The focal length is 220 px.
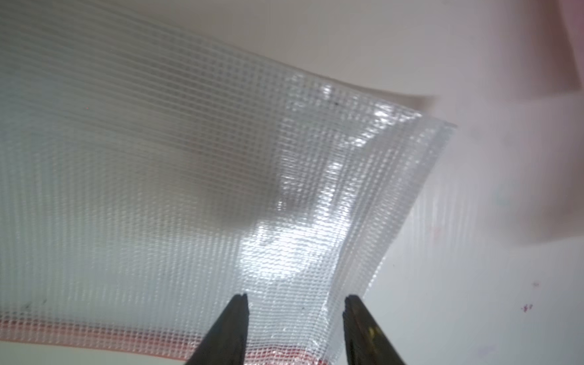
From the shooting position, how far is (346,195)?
121mm

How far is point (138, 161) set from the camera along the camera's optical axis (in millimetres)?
110

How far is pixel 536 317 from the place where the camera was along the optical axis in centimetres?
15.9

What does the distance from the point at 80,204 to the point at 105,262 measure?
3.4cm

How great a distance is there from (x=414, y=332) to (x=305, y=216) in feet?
0.39

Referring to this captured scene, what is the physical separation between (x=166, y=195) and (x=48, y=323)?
0.11 metres

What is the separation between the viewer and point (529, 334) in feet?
0.54

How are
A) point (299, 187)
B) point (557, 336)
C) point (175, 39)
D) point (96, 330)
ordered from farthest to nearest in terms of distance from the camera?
point (557, 336), point (96, 330), point (299, 187), point (175, 39)

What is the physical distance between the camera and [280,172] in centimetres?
11.7

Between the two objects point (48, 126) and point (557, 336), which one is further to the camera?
point (557, 336)

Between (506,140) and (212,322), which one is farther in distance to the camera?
(212,322)

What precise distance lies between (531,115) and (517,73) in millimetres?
22

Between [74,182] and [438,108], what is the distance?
0.587 feet

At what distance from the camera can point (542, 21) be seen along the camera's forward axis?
0.315ft

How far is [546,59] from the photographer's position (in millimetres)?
101

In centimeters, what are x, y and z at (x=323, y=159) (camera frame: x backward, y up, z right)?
(-11.4, 1.1, 1.7)

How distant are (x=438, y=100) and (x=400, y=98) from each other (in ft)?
0.06

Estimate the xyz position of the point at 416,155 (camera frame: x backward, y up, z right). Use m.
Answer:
(-0.113, 0.013, 0.064)

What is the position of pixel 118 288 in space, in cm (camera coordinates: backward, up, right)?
(-13.3, -5.8, -10.1)

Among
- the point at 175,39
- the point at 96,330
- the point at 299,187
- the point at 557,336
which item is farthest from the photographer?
the point at 557,336

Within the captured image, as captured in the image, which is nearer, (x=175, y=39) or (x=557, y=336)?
(x=175, y=39)

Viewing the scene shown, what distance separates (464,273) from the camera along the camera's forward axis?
0.14 metres

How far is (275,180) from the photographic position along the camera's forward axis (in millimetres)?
118
